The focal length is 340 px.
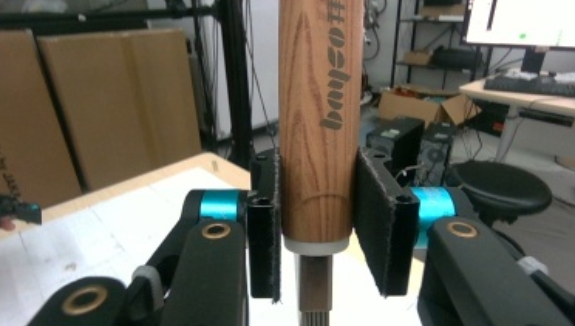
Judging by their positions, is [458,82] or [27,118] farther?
[458,82]

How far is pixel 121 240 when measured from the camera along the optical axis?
0.598m

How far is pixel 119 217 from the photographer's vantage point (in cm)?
66.1

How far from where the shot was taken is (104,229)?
2.058ft

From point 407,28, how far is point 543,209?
2636 millimetres

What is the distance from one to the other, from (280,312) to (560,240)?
171.6 cm

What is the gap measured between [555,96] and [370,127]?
1.646 m

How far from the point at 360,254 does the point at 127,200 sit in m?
0.501

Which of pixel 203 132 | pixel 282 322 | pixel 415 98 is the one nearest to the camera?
pixel 282 322

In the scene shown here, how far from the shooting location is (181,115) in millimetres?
2177

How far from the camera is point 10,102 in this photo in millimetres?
1611

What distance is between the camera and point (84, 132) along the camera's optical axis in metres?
1.795

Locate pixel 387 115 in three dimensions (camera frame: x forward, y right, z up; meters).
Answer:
(2.794, 0.824, 0.397)

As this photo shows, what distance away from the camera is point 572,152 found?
64.59 inches

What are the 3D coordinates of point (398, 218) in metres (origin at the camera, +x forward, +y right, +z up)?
(0.072, 0.023, -0.012)

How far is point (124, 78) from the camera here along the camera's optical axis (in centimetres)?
186.6

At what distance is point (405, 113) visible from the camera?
8.667 ft

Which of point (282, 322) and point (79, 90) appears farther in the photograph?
point (79, 90)

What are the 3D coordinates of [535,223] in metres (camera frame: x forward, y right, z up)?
(1.698, 1.249, -0.304)

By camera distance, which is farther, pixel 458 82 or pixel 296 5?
pixel 458 82

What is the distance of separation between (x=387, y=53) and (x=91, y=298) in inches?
142.93

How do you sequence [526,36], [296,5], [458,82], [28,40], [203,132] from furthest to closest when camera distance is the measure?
[458,82] → [203,132] → [28,40] → [526,36] → [296,5]

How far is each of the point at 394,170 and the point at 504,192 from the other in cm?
73.5
